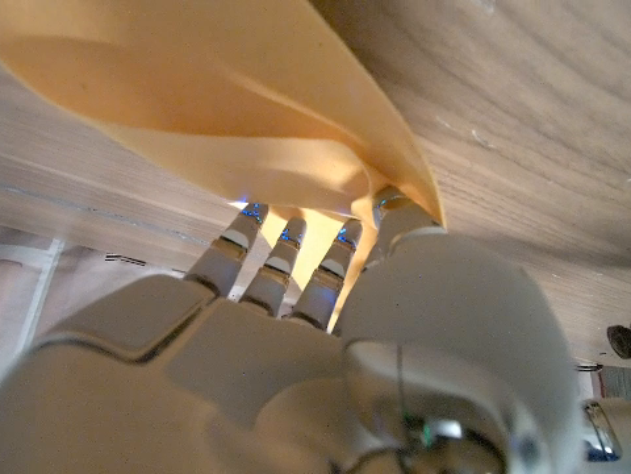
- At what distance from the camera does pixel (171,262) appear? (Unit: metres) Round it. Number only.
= 0.45
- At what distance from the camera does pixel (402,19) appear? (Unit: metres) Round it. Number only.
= 0.08
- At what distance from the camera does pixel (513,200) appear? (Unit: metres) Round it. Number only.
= 0.14
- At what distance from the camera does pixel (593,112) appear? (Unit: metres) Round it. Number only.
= 0.09
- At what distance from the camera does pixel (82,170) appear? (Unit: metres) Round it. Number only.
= 0.21
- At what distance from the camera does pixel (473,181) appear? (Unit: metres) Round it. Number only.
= 0.13
